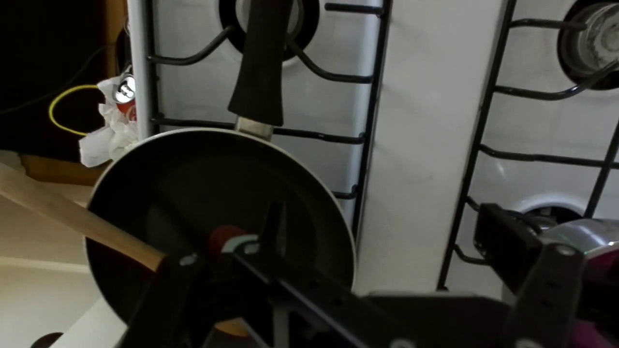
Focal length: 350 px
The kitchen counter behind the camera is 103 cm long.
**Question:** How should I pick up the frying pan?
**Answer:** Grip it firmly by its long black handle and keep it level, after checking that it isn't hot.

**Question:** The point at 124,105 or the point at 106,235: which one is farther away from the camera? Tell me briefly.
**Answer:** The point at 124,105 is more distant.

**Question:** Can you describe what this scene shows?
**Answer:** A dark frying pan with a pale rim sits at the edge of a white gas stove with black grates. A light brown stick-like utensil reaches over the pan, and dark gripper parts cover the bottom of the view. Some crumpled, whitish plastic and a yellow loop are off to the left.

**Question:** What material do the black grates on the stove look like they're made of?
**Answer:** Dark metal

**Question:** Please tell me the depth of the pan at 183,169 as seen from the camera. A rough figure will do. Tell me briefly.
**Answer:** The depth is 35 centimetres.

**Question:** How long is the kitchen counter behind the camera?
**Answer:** The kitchen counter behind the camera is 103 cm long.

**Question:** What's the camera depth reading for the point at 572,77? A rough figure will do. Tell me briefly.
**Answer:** Depth: 36 centimetres.

